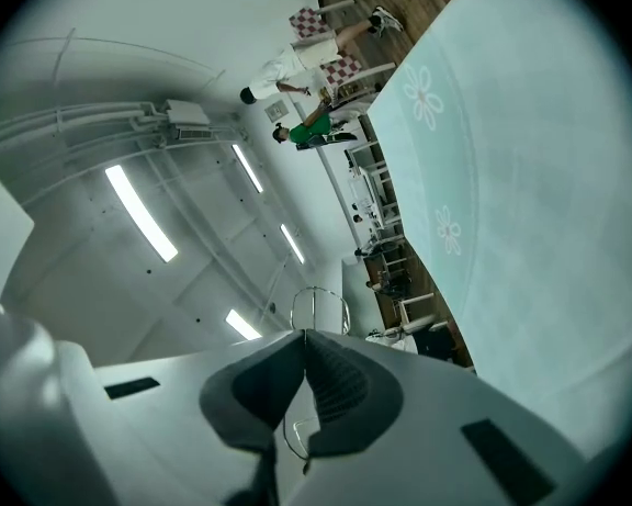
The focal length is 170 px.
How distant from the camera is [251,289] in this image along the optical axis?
324.5 centimetres

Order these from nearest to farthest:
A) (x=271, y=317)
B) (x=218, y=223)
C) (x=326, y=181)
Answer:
1. (x=218, y=223)
2. (x=271, y=317)
3. (x=326, y=181)

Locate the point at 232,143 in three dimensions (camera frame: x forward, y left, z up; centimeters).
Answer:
(320.2, 194.9, 260.4)

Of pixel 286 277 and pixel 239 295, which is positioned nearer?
pixel 239 295

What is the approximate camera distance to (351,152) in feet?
10.849

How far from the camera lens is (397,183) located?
77.2 cm

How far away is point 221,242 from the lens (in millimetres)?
2766

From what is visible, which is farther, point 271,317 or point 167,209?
point 271,317

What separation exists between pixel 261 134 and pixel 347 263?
15.417ft

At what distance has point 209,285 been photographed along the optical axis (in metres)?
2.564

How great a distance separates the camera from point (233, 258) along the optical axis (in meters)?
2.933

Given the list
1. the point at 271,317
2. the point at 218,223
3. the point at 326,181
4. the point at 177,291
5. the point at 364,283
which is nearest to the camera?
the point at 177,291

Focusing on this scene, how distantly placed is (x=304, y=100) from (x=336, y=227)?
3647 mm

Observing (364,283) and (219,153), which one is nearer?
(219,153)

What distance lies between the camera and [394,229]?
453.4cm

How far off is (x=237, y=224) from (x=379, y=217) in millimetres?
2894

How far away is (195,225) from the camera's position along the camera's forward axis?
245.6 centimetres

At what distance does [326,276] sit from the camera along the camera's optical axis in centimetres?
522.8

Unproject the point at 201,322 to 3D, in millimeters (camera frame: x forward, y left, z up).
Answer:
(2241, 1855, -1141)

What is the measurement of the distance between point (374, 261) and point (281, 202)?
3.480m

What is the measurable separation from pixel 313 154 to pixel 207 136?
100.41 inches

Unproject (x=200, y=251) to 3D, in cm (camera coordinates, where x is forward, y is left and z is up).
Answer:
(254.4, 203.9, 1.7)

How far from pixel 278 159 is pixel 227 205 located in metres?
1.967
